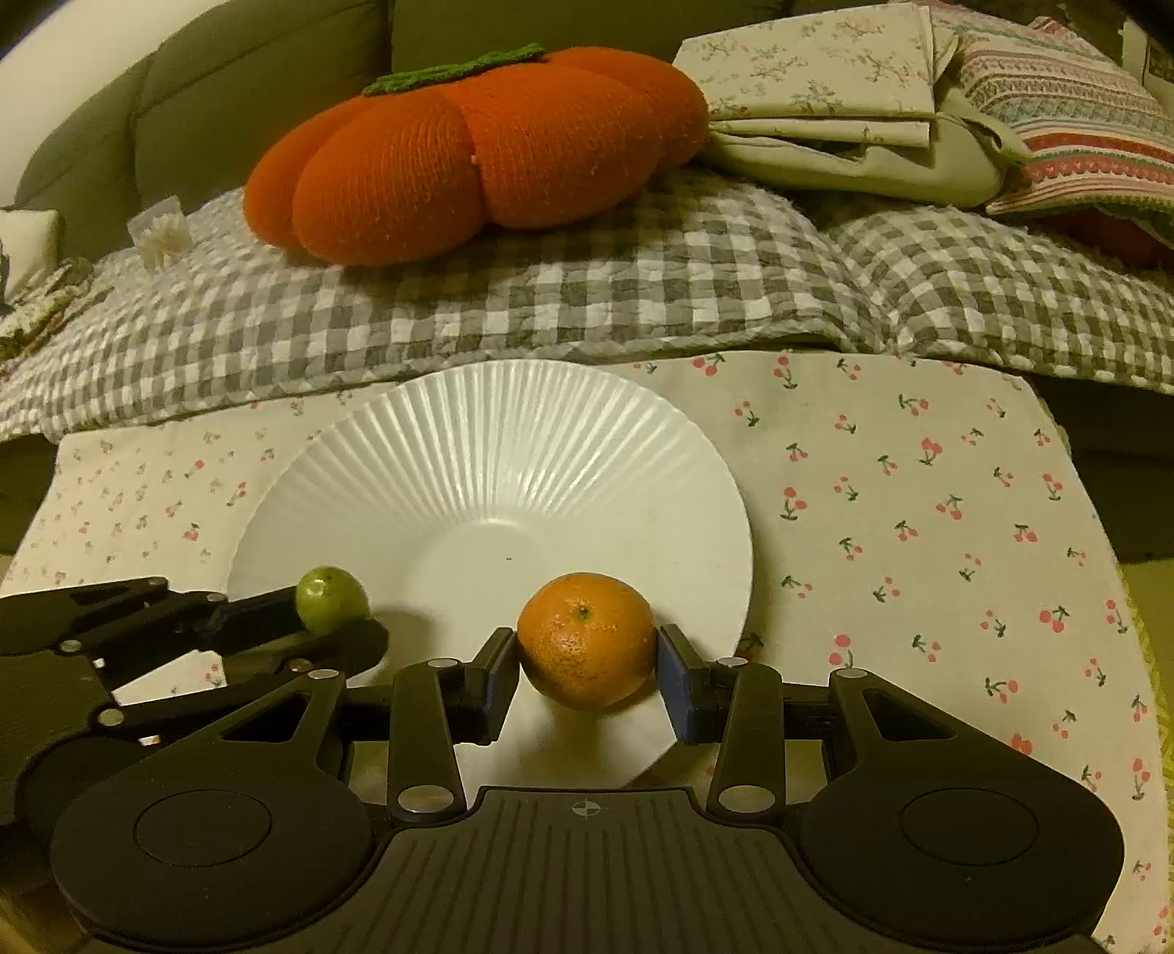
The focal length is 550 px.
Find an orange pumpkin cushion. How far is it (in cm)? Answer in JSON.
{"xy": [540, 144], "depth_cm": 25.7}
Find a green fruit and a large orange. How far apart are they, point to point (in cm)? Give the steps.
Green fruit: at (328, 601), depth ≈ 17.0 cm
Large orange: at (585, 630), depth ≈ 13.1 cm
Offset across the image ≈ 8.8 cm
Depth offset = 17.0 − 13.1 = 3.9 cm
Distance = √(offset across the image² + depth offset²) = √(8.8² + 3.9²) = 9.6 cm
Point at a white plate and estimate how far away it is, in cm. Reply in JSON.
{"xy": [475, 485], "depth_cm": 25.1}
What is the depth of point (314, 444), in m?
0.24
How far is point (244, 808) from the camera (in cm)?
4.8
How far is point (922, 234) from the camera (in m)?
0.32
